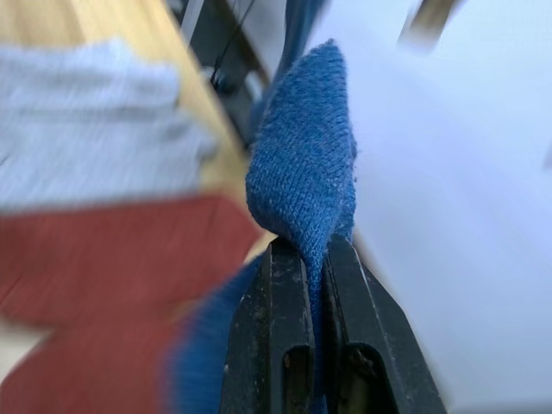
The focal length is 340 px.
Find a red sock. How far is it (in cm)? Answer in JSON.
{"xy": [79, 266], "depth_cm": 19.9}
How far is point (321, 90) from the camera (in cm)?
9.1
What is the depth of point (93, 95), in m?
0.263
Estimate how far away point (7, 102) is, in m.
0.224
